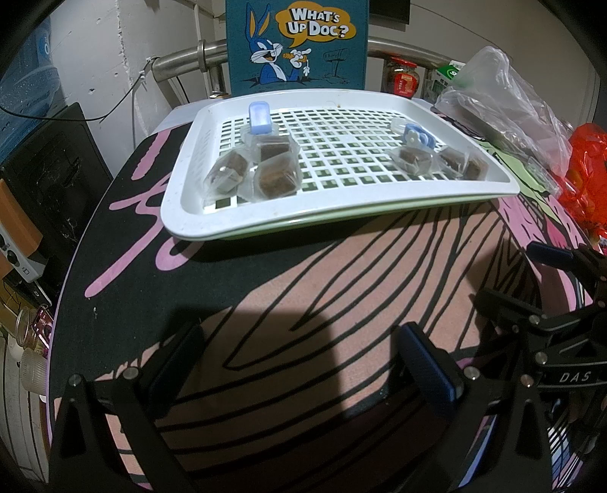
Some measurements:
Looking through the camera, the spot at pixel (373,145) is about 21.2 cm away.
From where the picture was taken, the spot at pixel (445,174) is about 18.2 cm away.
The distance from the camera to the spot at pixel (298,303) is 12.5 cm.
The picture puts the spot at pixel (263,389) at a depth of 9.7 cm.
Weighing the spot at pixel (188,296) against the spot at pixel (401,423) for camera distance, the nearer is the spot at pixel (401,423).
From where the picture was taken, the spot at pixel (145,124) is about 31.3 cm away.
